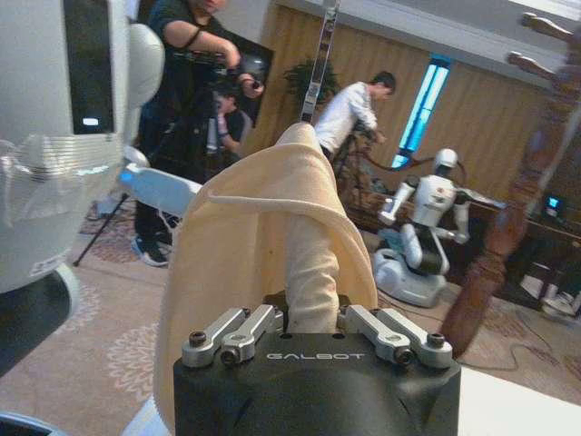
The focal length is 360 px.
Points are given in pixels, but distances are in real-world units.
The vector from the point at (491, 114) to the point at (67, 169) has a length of 556 centimeters.
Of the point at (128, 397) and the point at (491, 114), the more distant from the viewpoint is the point at (491, 114).
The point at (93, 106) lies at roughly 37 centimeters from the camera.
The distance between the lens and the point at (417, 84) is 476 centimeters.
